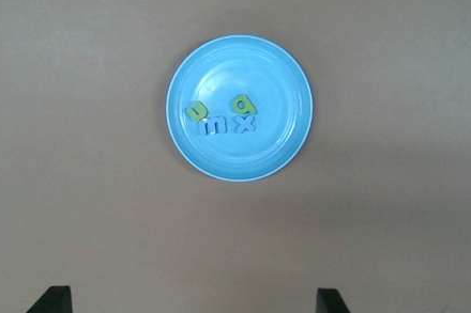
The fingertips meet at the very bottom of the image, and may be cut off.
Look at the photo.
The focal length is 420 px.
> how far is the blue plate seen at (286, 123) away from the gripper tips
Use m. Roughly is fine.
0.44m away.
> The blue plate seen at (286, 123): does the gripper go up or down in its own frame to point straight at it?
It's up.
